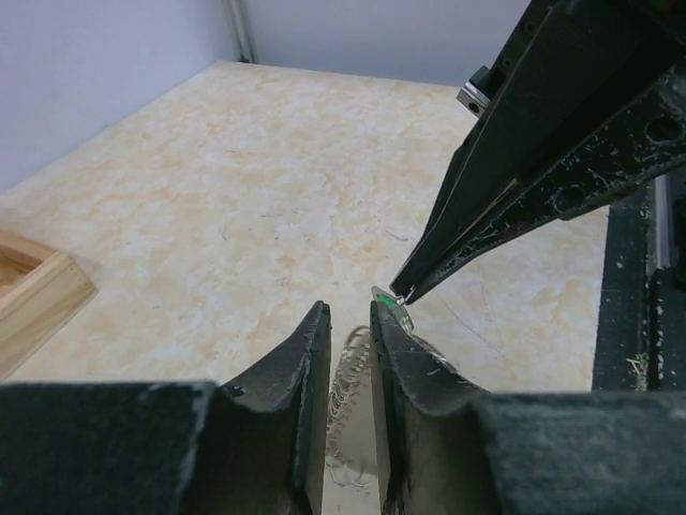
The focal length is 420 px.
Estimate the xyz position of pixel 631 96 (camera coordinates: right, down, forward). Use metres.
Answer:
(0.074, -0.042, 0.108)

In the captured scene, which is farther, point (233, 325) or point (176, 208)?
point (176, 208)

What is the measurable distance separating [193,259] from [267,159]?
0.18 m

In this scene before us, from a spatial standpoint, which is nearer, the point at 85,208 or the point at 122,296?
the point at 122,296

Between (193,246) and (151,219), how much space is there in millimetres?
80

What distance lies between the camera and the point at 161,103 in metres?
0.70

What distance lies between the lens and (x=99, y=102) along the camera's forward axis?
0.63 metres

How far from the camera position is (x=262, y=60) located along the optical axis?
2.844ft

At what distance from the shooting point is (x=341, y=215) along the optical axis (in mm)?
456

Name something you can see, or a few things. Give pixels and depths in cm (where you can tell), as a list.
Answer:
- keyring (345, 378)
- table (214, 215): 47.5 cm
- green key (393, 307)

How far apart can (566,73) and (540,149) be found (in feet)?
0.08

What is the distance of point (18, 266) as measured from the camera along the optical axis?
1.294 feet

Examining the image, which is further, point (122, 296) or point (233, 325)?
point (122, 296)

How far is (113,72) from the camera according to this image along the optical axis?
2.097 feet

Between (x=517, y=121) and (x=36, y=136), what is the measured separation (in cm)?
66.2

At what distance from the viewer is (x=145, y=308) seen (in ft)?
1.26

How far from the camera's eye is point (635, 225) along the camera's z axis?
16.87 inches

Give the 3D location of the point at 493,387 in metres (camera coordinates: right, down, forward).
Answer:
(0.107, 0.095, 0.306)
